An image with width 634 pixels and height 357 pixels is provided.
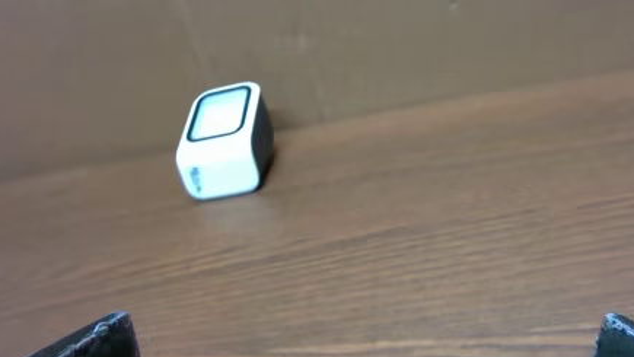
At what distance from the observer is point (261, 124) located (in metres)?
0.56

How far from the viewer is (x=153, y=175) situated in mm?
663

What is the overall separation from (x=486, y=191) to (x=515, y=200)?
0.03m

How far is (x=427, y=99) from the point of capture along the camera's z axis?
609 mm

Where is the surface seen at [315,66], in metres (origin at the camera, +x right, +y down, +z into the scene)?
(-0.001, -0.147, 0.619)

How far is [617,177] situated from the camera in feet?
1.22

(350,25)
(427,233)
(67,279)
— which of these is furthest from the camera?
(350,25)

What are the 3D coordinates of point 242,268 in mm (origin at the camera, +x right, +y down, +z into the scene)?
(-63, 78, 423)

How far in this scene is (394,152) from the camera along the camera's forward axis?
1.708ft

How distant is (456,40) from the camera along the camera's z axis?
0.56 m

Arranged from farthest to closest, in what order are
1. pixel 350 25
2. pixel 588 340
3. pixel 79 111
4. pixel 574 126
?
pixel 79 111
pixel 350 25
pixel 574 126
pixel 588 340

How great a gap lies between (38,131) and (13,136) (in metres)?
0.05

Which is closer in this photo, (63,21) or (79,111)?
(63,21)

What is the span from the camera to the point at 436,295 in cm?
32.8

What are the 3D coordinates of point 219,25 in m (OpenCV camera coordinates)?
(-0.124, -0.198, 0.619)

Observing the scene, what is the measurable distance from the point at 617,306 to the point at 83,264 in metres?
0.48

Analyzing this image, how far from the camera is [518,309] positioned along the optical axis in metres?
0.29

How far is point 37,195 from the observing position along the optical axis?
2.386 ft

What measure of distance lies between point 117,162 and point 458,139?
51.9cm

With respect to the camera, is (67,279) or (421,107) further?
(421,107)

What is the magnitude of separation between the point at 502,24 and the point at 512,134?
0.498 ft

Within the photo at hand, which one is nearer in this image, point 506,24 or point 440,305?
point 440,305

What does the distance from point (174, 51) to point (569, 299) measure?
22.20 inches
